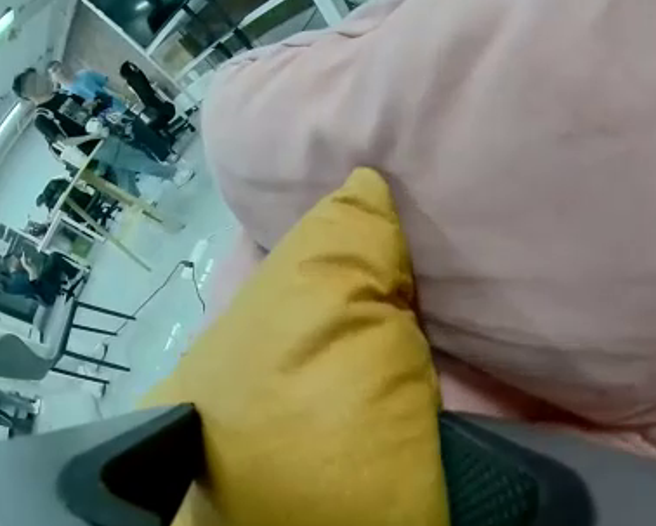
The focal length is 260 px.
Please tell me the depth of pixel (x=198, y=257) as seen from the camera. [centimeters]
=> approximately 130.5 cm
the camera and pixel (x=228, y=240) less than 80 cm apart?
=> no
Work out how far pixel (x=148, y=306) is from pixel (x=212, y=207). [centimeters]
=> approximately 73.2 cm
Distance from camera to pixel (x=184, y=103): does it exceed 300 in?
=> no
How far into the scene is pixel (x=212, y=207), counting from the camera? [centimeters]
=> approximately 152.0 cm
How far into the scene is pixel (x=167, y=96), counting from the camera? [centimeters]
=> approximately 339.3 cm
